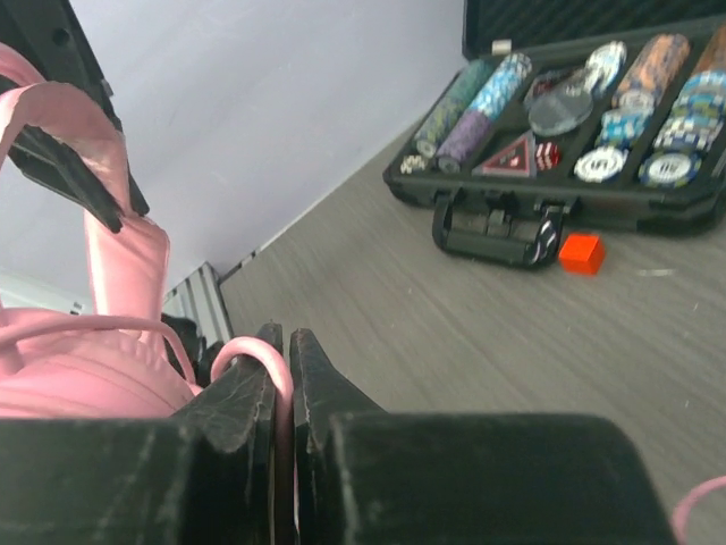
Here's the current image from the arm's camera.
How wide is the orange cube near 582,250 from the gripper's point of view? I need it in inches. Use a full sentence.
The physical width of the orange cube near 582,250 comes out to 1.4 in.

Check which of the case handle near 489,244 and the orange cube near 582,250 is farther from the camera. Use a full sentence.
Of the case handle near 489,244 and the orange cube near 582,250, the more remote from the camera is the case handle.

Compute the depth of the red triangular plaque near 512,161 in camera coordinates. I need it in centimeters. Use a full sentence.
Relative to the camera, the red triangular plaque near 512,161 sits at a depth of 49.4 cm.

